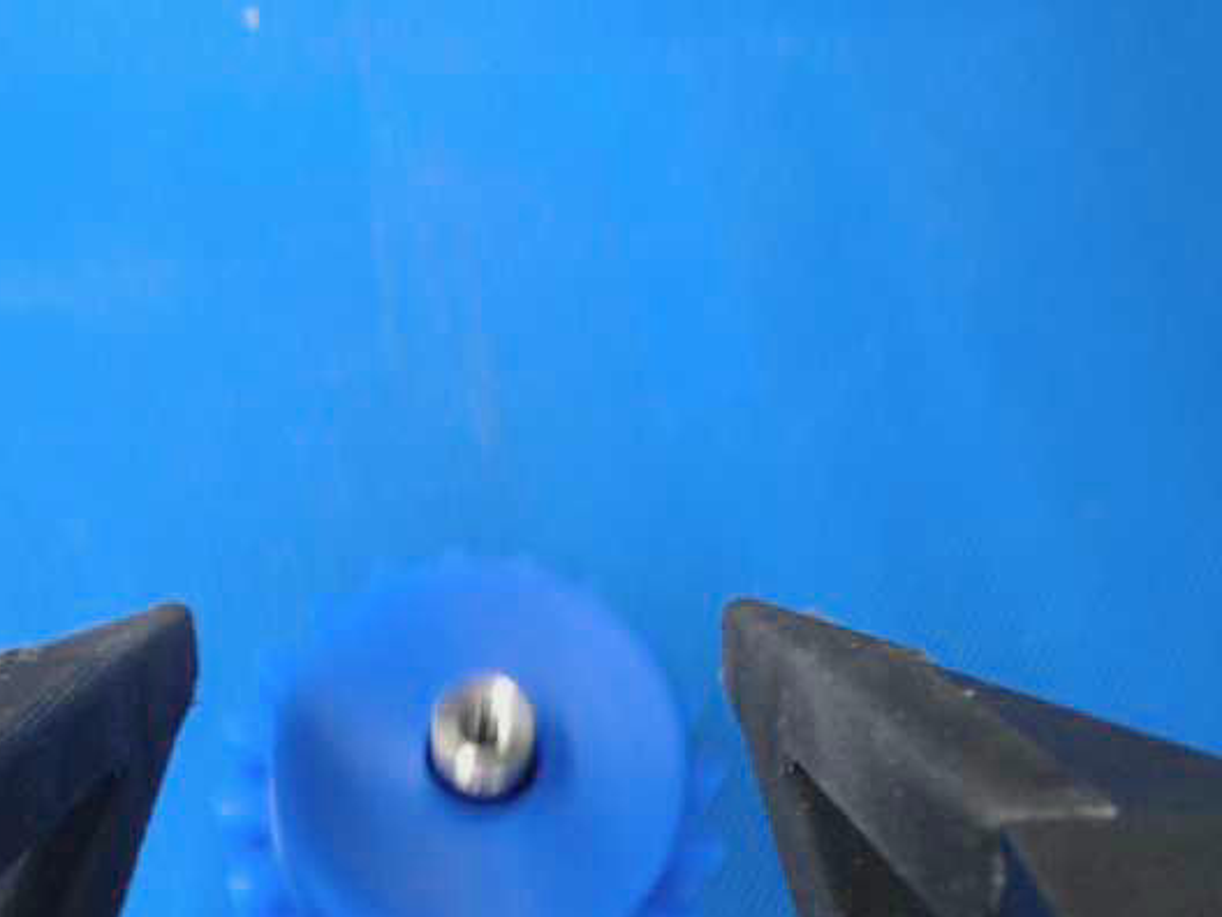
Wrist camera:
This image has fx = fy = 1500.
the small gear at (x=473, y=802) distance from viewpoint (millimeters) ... 174
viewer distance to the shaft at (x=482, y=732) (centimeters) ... 17
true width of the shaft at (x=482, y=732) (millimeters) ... 12
